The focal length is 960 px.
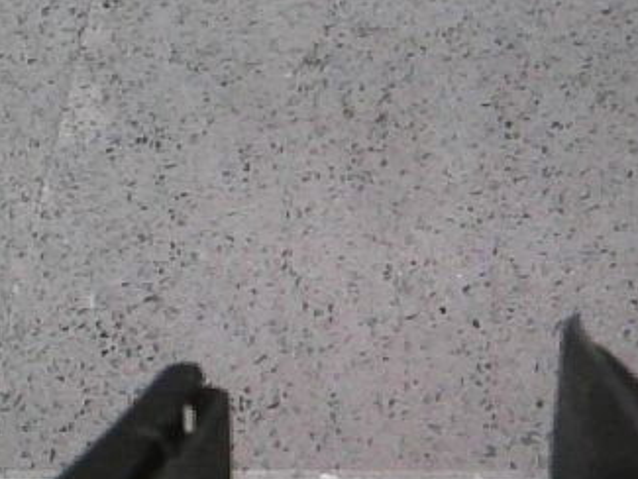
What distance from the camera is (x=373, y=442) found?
10.28 inches

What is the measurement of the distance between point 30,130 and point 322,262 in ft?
0.372

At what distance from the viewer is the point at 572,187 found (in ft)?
0.965

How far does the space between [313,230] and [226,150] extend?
43 mm

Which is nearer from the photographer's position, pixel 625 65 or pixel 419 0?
pixel 625 65

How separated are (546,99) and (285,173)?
8.9cm

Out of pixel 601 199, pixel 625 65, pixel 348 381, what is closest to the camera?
pixel 348 381

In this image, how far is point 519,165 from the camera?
0.300 metres

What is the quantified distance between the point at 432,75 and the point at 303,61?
45mm

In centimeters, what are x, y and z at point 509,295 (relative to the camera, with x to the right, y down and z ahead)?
(5.5, 1.6, 27.9)

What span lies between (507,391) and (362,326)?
0.146ft

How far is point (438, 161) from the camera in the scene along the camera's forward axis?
30.4cm

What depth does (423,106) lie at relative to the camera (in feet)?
1.037

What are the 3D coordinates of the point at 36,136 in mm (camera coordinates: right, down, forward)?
(-94, -35, 327)

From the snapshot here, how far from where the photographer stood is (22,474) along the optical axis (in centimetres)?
26.9

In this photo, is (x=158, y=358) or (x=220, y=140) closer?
(x=158, y=358)

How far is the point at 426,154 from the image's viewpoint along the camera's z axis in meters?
0.307

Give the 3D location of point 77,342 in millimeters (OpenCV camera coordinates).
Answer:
(-69, 29, 287)

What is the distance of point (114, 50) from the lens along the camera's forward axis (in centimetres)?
34.3

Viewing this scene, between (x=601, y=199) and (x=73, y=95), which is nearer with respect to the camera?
(x=601, y=199)

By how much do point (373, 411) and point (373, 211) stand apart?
6.4cm

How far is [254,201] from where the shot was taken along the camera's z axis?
12.00 inches

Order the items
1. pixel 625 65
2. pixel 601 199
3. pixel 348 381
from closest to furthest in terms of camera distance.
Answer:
pixel 348 381 < pixel 601 199 < pixel 625 65
